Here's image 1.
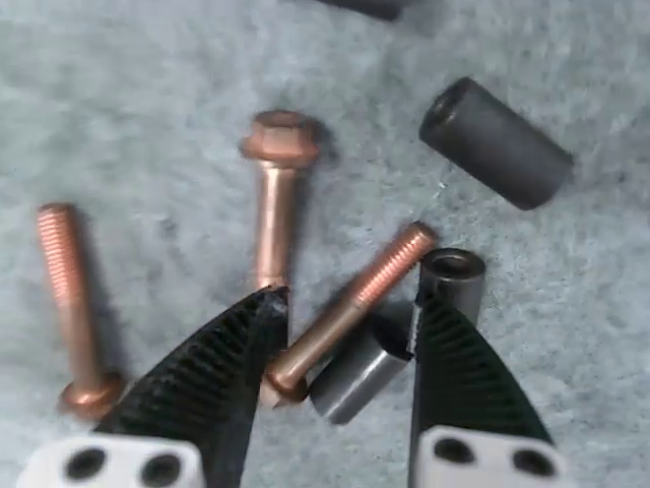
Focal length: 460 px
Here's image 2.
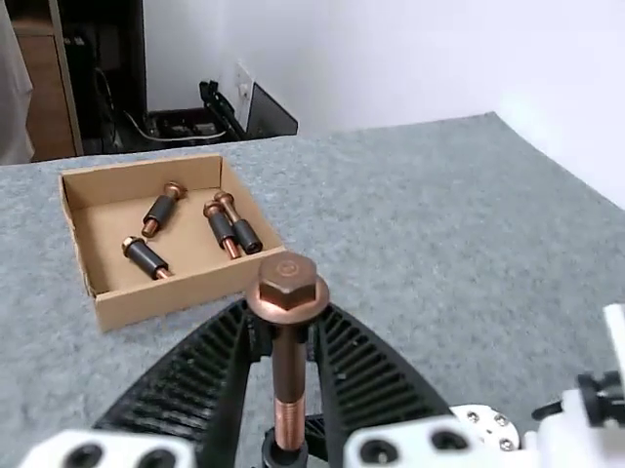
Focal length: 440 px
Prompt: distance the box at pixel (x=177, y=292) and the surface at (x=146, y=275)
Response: ~2.0 in

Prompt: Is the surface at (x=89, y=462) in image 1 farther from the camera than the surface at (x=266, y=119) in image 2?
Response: nope

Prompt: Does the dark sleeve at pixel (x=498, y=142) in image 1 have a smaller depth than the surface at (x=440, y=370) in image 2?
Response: yep

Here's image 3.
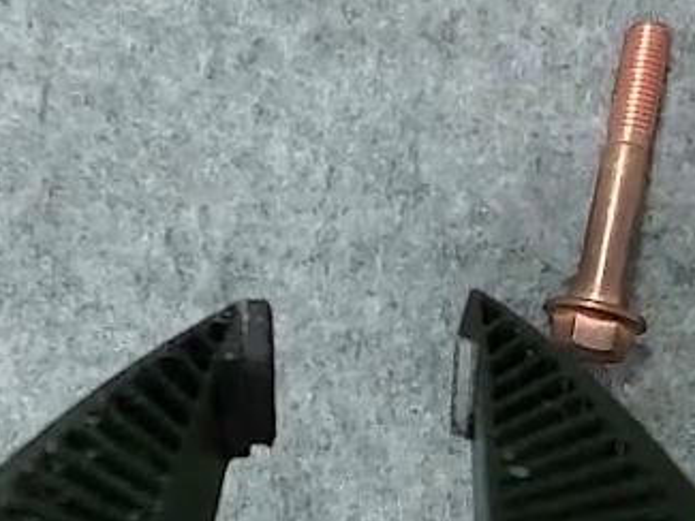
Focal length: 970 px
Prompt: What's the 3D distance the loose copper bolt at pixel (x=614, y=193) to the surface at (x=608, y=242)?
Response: ~0.4 in

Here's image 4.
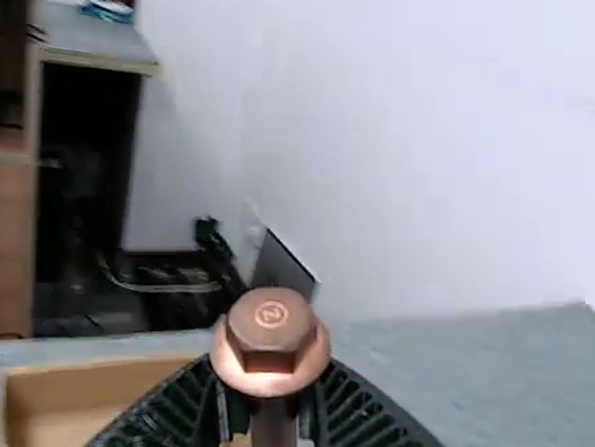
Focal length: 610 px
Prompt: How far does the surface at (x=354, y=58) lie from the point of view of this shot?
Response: ~44.9 in

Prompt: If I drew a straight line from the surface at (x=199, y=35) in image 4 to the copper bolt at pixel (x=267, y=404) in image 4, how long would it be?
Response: ~60.1 in

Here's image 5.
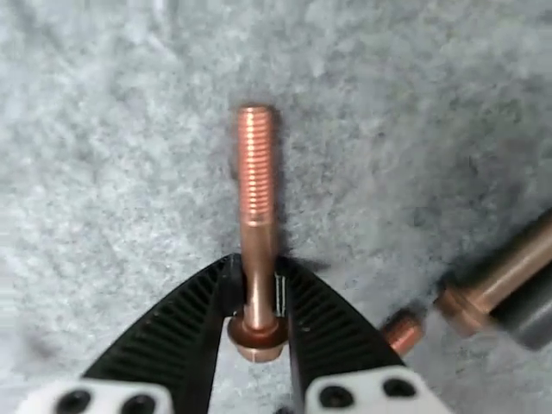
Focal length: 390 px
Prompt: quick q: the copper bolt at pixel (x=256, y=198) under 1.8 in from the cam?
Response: nope

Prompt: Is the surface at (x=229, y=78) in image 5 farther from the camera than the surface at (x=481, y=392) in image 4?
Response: nope

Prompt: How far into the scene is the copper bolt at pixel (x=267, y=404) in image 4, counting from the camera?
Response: ~4.5 in

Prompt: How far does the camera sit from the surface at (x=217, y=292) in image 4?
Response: ~66.9 in

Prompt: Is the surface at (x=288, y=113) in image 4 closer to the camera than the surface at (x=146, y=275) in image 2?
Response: nope

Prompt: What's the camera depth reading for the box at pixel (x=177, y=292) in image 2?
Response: ~13.8 in

